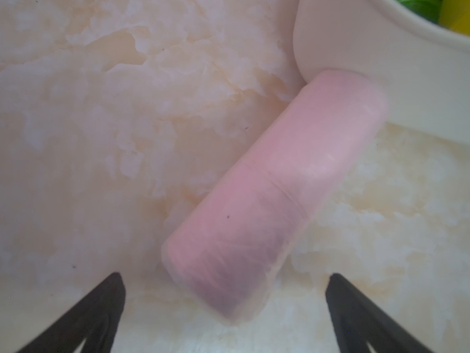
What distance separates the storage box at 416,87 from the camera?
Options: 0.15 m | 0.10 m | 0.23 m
0.10 m
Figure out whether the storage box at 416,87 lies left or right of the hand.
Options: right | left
right
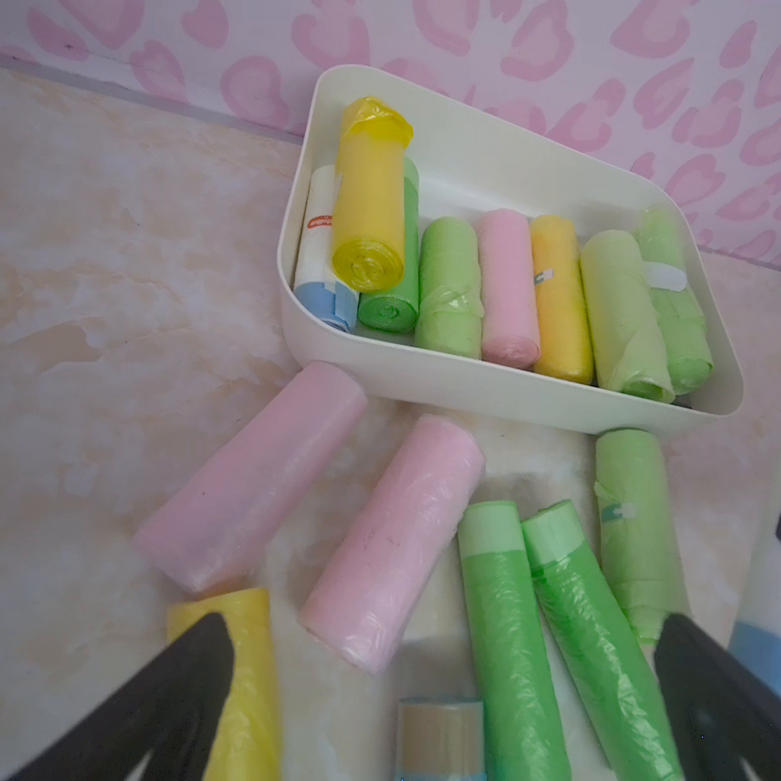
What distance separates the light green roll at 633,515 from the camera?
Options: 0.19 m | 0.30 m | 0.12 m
0.30 m
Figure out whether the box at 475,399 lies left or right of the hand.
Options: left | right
right
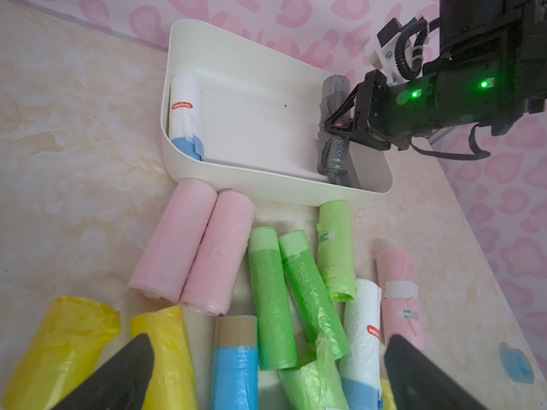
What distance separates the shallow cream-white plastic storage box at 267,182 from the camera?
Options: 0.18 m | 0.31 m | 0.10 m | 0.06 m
0.31 m
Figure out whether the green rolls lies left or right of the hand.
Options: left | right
right
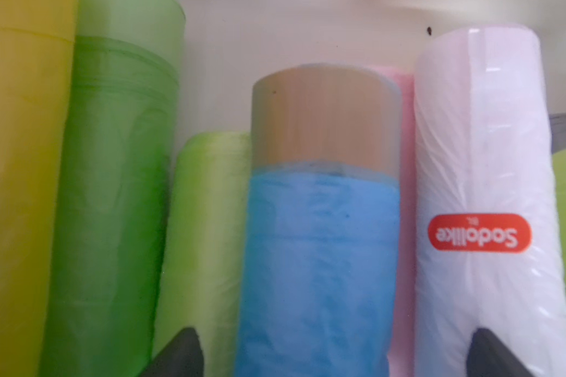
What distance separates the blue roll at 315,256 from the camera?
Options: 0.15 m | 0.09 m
0.09 m
